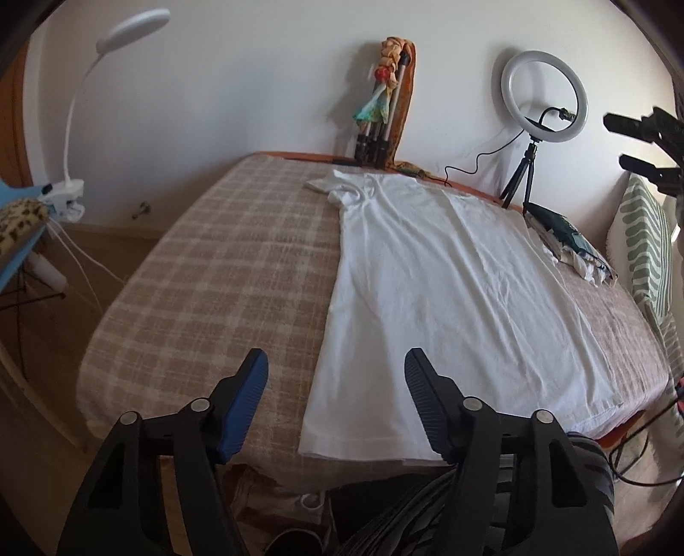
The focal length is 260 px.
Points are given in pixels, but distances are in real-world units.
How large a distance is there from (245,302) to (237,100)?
0.580 metres

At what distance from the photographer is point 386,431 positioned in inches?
6.28

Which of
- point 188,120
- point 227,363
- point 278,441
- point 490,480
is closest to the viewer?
point 490,480

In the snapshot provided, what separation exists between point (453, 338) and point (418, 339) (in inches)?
1.52

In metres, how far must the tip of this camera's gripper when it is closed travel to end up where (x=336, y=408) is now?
0.066

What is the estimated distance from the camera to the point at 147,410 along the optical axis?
14.7 cm

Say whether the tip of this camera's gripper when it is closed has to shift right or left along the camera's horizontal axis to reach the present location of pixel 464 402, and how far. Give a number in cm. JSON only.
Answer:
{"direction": "right", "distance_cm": 4.1}

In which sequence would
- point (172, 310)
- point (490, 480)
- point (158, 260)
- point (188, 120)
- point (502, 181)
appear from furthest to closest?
point (502, 181), point (188, 120), point (158, 260), point (172, 310), point (490, 480)

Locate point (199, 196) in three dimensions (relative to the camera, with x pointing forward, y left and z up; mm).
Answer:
(709, 427, 273)

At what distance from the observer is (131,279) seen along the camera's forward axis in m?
0.236

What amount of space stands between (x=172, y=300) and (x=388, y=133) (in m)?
0.540

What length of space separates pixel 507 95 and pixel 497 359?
24.57 inches

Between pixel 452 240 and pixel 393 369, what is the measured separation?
0.799ft

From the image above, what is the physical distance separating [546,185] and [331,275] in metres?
0.782

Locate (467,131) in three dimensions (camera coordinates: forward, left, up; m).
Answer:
(0.528, -0.336, 0.389)

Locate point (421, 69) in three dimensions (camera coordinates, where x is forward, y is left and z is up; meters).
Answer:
(0.439, -0.198, 0.498)

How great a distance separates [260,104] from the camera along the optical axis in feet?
1.723

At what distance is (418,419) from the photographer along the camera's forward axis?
0.548 ft

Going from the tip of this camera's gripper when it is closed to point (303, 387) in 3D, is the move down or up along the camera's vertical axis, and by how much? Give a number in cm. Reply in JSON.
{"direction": "down", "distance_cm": 4.3}

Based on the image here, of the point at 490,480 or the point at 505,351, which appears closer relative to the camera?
the point at 490,480

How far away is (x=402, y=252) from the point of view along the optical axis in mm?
317

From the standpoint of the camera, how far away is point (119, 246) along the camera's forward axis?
753mm

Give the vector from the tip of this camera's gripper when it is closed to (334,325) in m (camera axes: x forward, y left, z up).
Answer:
(0.090, 0.002, -0.001)

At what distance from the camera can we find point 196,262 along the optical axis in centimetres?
26.8

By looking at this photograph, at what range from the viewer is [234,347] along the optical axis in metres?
0.202

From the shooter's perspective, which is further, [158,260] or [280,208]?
[280,208]

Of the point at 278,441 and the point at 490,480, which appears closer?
the point at 490,480
